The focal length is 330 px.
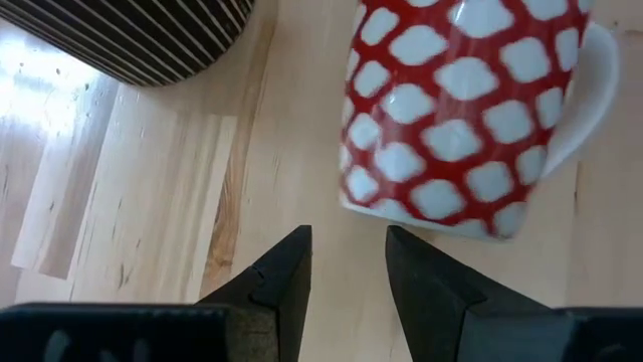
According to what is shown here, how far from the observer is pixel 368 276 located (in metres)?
0.164

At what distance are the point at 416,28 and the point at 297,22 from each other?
11.4 centimetres

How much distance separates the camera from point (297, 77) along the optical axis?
18.7cm

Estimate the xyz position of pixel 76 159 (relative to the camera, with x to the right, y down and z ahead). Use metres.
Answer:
(-0.158, -0.016, 0.206)

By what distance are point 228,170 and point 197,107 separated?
4.5 centimetres

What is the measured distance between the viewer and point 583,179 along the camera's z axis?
15.3 centimetres

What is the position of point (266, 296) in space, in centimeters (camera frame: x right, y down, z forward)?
(-1.1, 2.1, 6.1)

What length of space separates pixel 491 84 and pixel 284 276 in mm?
78

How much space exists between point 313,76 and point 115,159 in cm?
13.4

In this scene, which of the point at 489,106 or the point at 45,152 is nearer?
the point at 489,106

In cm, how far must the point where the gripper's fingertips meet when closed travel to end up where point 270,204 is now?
8.0

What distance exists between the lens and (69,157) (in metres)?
0.208

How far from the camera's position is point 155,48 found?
0.551ft

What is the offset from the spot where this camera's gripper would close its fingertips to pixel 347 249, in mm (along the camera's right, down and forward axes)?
(2, 15, 59)

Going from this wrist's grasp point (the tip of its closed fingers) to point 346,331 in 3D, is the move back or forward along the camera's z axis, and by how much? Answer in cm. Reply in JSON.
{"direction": "forward", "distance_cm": 5.3}

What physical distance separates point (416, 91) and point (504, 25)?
29 millimetres

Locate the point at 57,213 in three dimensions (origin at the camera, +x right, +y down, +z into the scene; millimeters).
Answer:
(-168, 19, 203)

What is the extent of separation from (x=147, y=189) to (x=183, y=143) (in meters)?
0.035

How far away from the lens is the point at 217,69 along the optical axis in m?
0.197

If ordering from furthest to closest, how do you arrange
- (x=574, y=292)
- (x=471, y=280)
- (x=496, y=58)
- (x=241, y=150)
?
(x=241, y=150) → (x=574, y=292) → (x=496, y=58) → (x=471, y=280)

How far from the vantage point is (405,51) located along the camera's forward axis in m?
0.100

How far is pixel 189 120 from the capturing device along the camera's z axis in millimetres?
196

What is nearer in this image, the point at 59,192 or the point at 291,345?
the point at 291,345

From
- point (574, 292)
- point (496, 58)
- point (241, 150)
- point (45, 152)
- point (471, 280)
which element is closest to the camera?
point (471, 280)

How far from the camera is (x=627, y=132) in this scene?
15.2 centimetres

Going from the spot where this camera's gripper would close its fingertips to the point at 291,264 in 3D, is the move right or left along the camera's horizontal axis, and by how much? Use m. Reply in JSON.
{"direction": "left", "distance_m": 0.017}
